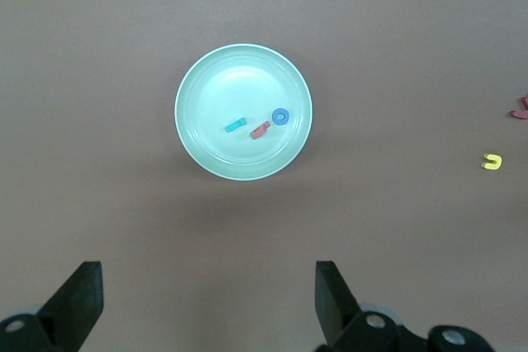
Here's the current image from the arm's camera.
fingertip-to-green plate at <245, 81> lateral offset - right 2.8 centimetres
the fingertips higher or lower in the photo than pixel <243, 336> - higher
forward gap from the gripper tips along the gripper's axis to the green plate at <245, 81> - 37.8 centimetres
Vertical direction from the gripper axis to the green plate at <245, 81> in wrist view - up
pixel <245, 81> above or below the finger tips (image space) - above
